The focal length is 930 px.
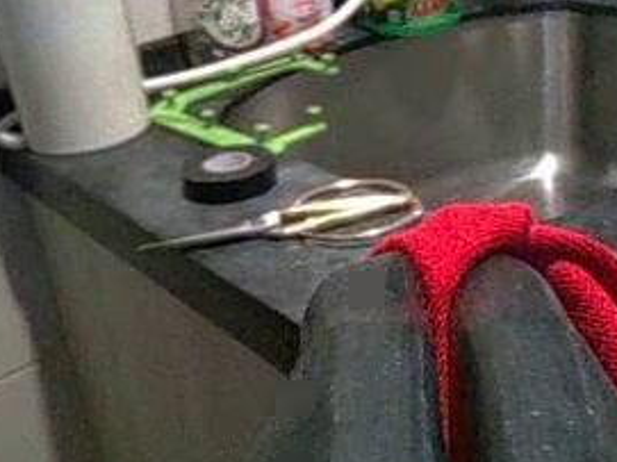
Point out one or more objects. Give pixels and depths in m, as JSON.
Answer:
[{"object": "steel sink", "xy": [531, 108], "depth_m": 1.041}]

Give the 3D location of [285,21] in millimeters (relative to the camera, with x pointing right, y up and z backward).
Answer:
(-23, 209, -920)

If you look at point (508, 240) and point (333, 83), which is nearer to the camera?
point (508, 240)

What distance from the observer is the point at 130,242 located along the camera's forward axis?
669mm

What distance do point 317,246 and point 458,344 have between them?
19.99 inches

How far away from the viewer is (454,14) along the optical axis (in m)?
0.982

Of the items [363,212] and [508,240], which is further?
[363,212]

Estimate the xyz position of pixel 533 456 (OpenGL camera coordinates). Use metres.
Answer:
(0.016, -0.016, -0.063)

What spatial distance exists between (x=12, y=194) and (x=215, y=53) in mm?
235

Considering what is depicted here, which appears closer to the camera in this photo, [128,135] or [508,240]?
[508,240]

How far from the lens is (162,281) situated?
2.134ft

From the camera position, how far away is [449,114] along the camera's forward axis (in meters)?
1.011

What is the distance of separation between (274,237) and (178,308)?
3.84 inches

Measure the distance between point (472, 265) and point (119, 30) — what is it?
2.344ft

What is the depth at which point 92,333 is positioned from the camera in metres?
0.859

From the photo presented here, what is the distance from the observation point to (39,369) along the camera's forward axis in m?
0.959

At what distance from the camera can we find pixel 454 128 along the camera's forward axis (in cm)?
101.8

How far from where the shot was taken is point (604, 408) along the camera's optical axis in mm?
67
